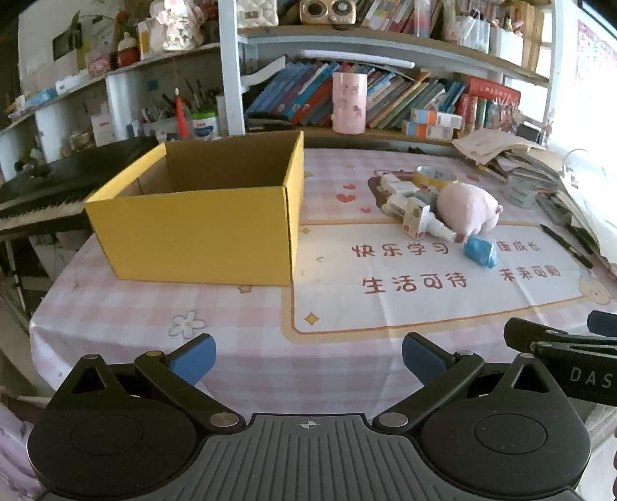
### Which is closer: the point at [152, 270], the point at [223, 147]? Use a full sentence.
Of the point at [152, 270] and the point at [223, 147], nearest the camera position is the point at [152, 270].

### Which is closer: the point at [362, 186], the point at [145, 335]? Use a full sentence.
Of the point at [362, 186] and the point at [145, 335], nearest the camera position is the point at [145, 335].

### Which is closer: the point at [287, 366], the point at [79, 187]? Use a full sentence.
Of the point at [287, 366] and the point at [79, 187], nearest the camera position is the point at [287, 366].

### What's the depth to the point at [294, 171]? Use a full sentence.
The z-distance from the camera to the point at [294, 171] is 31.0 cm.

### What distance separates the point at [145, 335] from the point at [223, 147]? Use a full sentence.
Between the point at [145, 335] and the point at [223, 147], the distance is 30.6 cm.

